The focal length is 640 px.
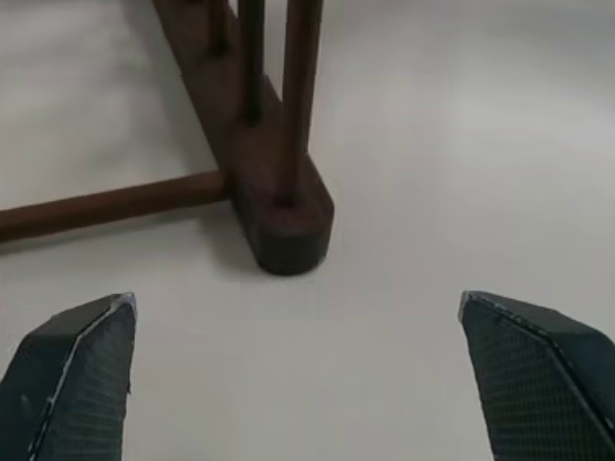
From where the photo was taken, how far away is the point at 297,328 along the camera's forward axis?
0.19 meters

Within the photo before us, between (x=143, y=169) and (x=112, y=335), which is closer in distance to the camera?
(x=112, y=335)

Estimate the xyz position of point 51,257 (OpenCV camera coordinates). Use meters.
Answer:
(-0.084, 0.009, 0.201)

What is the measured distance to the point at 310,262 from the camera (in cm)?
20.4

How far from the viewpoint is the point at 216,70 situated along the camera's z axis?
0.789ft

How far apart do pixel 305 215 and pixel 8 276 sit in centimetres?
9.6

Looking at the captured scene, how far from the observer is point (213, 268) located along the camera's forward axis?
20.4 cm

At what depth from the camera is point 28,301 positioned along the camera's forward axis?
18.9cm

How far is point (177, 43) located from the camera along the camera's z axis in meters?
0.26

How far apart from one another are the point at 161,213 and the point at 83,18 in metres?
0.13

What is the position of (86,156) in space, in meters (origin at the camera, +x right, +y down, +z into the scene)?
(-0.083, -0.028, 0.234)

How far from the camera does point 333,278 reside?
0.677 feet

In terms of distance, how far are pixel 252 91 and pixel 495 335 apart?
5.46 inches

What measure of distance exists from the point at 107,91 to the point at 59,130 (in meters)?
0.03

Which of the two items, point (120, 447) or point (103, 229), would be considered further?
point (103, 229)

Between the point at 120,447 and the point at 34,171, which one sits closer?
the point at 120,447

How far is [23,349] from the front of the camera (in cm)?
7.3

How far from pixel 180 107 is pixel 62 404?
203 millimetres

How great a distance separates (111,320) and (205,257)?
0.389 ft

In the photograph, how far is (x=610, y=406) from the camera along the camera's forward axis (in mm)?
69

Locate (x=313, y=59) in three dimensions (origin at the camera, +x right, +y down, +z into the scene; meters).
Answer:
(0.001, -0.046, 0.175)
